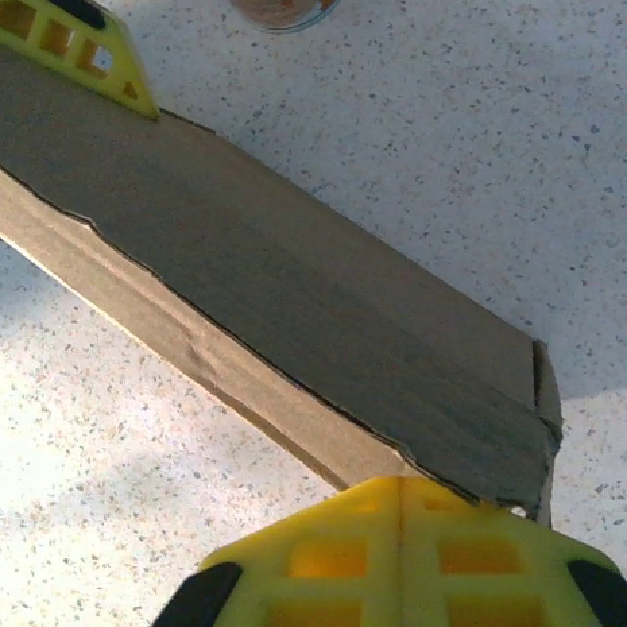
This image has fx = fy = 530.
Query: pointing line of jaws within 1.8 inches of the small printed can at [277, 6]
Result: no
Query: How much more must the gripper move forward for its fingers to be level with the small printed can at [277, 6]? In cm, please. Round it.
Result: approximately 23 centimetres
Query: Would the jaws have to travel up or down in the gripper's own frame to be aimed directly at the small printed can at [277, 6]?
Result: up
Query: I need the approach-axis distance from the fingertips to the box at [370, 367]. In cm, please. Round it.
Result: approximately 2 centimetres
